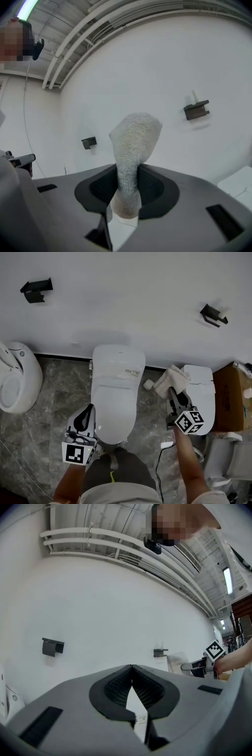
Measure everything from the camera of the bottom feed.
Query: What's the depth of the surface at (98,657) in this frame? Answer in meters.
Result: Its depth is about 0.733 m.
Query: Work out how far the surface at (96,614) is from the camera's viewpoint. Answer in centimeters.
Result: 85.6 cm or so.
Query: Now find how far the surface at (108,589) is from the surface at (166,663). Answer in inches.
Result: Straight line: 56.2 in.
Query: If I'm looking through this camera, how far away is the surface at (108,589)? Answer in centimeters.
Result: Depth: 101.2 cm.
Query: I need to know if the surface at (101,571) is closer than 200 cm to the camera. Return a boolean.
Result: true
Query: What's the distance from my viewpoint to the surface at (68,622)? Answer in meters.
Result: The depth is 0.717 m.
